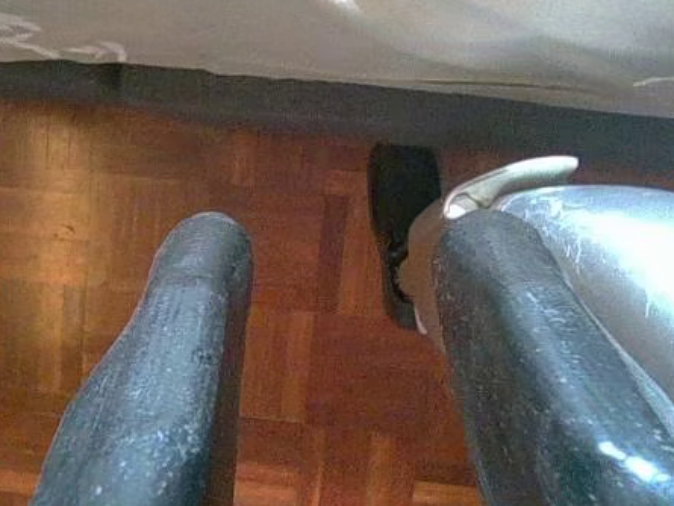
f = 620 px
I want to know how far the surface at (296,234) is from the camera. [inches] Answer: 27.1 inches
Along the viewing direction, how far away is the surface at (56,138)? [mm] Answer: 672 millimeters
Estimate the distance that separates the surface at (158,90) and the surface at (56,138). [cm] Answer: 33.2 centimeters
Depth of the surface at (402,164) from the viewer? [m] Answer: 0.636 meters
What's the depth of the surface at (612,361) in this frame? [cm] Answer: 6.5 centimeters
